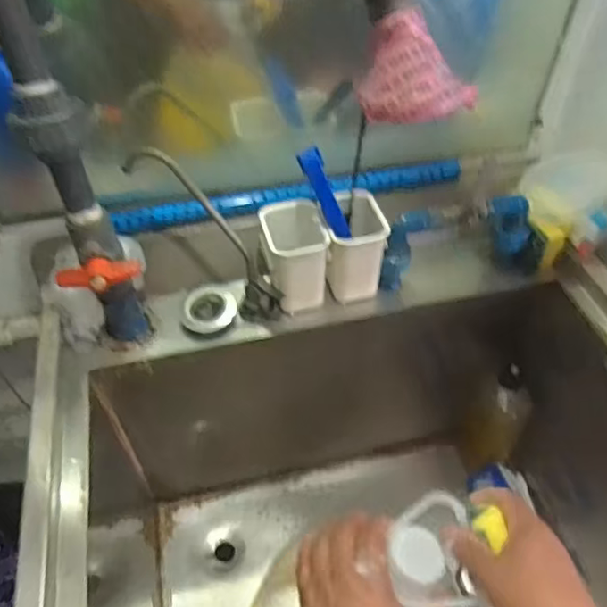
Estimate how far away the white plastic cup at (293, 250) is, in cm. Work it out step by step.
Endpoints: (284, 201), (311, 309)
Actual span ≈ 13.9 cm
Span in the image = √((311 - 284)² + (309 - 201)²) = 111 px
Focal length ≈ 580 px
Depth = focal length · actual span / span in the image = 580 · 13.9 / 111 = 72.6 cm
